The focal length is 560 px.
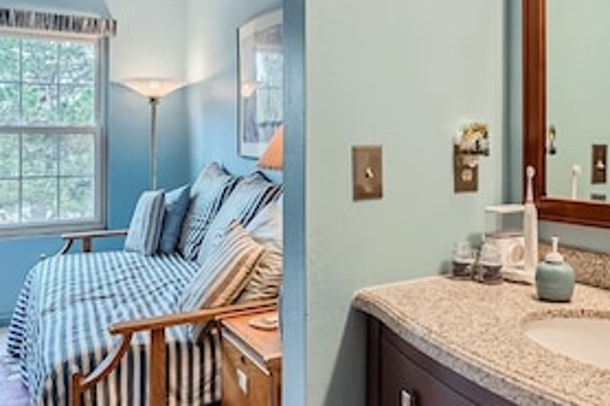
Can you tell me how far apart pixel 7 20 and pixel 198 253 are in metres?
2.32

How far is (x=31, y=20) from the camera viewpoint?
429cm

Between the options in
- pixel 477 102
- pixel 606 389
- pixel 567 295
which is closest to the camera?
pixel 606 389

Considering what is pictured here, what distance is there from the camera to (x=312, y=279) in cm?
129

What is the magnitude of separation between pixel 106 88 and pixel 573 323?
4.22 m

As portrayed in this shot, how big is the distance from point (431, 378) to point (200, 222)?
269cm

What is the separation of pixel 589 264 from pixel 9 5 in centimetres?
440

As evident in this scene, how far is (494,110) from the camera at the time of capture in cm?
149

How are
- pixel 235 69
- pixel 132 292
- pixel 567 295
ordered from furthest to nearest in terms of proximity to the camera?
pixel 235 69, pixel 132 292, pixel 567 295

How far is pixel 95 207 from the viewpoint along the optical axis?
15.4 feet

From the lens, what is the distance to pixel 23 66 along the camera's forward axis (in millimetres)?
4433

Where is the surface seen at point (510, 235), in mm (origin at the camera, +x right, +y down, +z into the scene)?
(526, 81, 1375)

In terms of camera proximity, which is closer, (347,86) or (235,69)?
(347,86)

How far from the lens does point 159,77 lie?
15.4 ft

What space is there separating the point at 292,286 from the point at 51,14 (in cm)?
385

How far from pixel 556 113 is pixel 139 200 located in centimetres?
371

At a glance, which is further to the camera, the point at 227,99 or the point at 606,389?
the point at 227,99

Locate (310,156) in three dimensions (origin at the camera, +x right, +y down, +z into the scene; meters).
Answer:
(0.02, -0.11, 1.26)

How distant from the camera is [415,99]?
53.7 inches

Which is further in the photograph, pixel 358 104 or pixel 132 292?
pixel 132 292

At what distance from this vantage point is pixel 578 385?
29.8 inches

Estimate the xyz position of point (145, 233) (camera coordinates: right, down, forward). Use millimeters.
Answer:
(-1013, 182, 3928)

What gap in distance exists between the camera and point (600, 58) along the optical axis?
1301 mm
